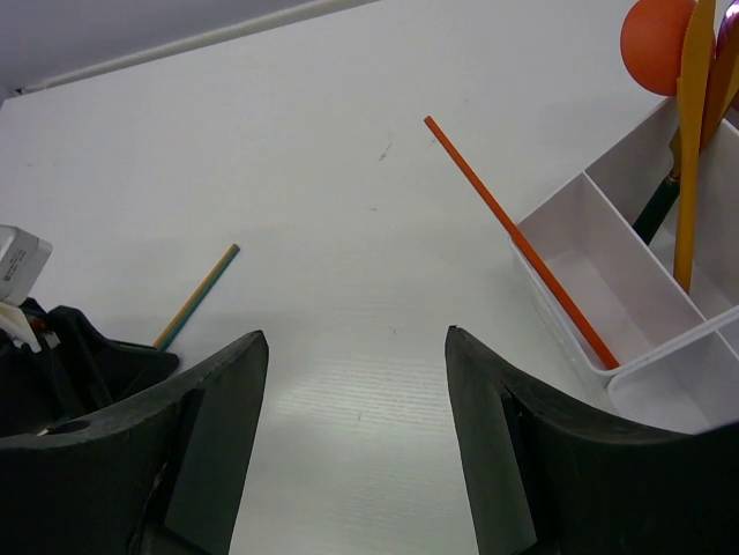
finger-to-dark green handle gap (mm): 184
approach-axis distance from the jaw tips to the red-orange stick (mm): 72
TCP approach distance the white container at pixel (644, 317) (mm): 67
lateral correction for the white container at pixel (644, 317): right
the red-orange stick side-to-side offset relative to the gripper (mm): right by 138
